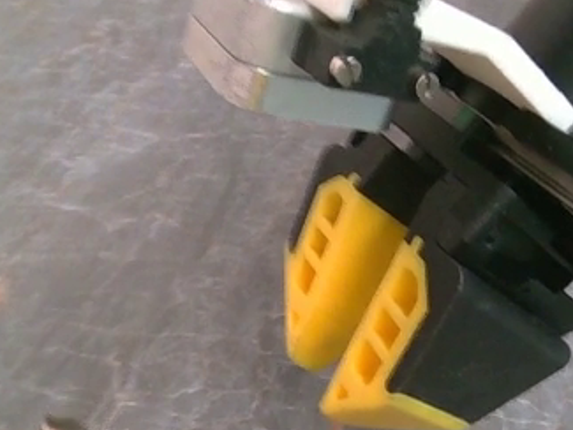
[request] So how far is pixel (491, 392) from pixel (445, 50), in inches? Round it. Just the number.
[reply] 4
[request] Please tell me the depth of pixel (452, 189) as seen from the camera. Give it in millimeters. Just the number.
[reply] 170
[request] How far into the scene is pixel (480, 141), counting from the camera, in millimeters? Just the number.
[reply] 175
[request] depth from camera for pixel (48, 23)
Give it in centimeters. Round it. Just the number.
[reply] 51
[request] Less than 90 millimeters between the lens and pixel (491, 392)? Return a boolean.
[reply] False
